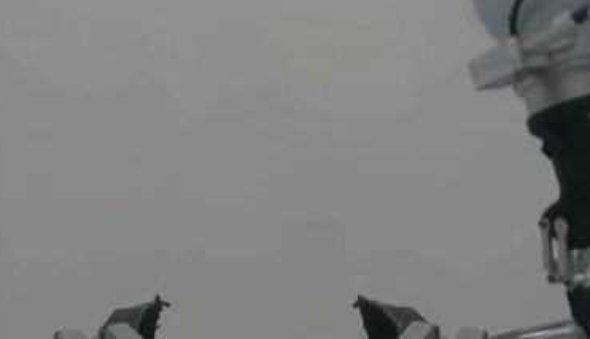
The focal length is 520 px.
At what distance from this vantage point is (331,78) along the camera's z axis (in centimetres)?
69.9

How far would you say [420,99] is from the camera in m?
0.721

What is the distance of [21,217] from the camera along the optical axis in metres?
0.603

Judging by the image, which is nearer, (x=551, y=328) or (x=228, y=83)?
(x=551, y=328)

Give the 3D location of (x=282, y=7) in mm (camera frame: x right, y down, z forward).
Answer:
(-19, -212, 697)

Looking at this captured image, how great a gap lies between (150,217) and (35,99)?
20.5 centimetres

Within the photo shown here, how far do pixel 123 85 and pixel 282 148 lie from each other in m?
0.217

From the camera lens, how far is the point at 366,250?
0.680 meters

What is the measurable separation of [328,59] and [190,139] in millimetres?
210

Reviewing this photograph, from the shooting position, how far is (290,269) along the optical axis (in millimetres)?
659

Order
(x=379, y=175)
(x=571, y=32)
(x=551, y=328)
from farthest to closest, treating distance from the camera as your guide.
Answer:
(x=379, y=175), (x=551, y=328), (x=571, y=32)

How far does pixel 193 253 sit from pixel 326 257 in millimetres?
169

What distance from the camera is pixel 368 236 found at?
26.89 inches

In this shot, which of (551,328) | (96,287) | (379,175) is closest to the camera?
(551,328)

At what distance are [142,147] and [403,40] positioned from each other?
14.68 inches

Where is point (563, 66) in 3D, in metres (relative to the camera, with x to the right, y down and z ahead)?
(0.186, -0.072, 0.391)

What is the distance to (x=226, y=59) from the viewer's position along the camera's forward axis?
67.4cm

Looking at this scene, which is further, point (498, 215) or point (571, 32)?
point (498, 215)

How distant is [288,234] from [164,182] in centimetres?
17.0

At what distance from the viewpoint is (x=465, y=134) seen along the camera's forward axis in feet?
2.387

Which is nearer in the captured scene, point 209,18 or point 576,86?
point 576,86

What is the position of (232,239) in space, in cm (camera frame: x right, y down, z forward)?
(-7.9, 8.8, 65.0)

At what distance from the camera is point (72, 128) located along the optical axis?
62.6 centimetres
